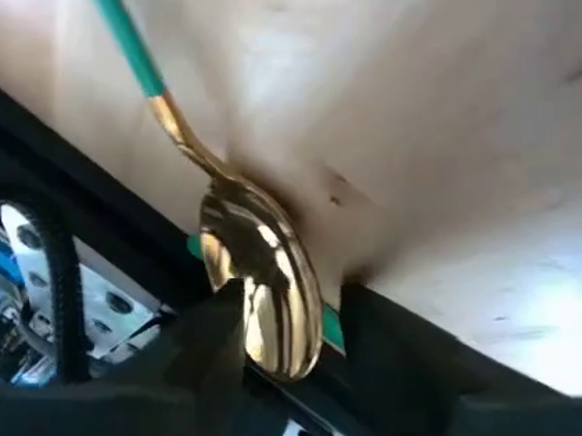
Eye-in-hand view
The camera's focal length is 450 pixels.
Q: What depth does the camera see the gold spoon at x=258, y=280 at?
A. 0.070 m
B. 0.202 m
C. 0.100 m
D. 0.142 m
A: C.
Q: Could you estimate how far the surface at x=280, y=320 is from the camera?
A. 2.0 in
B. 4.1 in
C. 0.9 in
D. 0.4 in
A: B.
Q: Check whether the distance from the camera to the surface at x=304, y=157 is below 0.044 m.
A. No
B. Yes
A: A.
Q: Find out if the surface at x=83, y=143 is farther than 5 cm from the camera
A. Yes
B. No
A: A.
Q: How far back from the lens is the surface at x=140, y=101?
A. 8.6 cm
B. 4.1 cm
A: A.
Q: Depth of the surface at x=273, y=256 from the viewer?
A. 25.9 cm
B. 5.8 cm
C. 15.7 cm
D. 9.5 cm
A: D.
